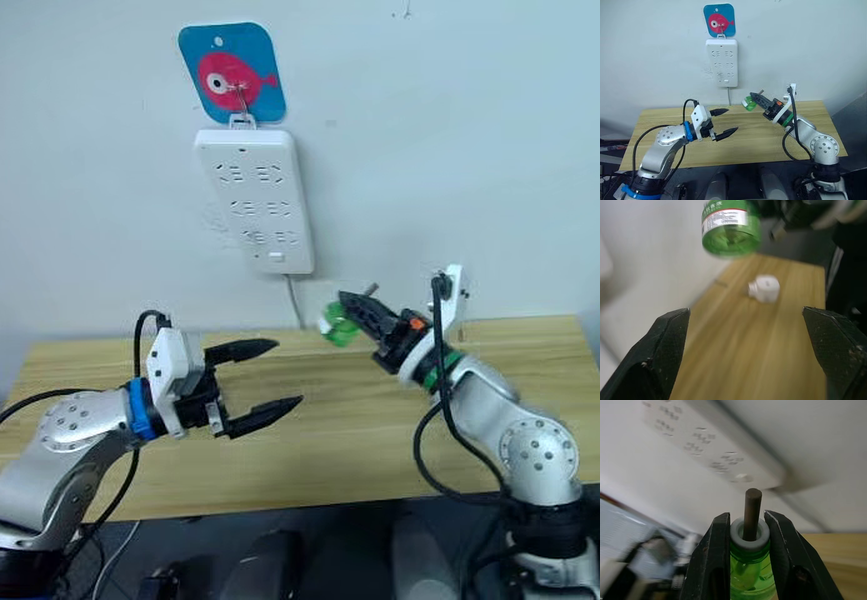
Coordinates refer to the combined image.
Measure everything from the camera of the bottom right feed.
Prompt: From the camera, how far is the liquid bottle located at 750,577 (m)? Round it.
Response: 0.09 m

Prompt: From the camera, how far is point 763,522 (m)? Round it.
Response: 0.09 m

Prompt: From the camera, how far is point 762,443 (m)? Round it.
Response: 0.18 m

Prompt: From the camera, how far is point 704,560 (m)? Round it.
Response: 0.06 m

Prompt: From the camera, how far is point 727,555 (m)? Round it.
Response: 0.07 m

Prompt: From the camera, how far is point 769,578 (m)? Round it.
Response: 0.09 m

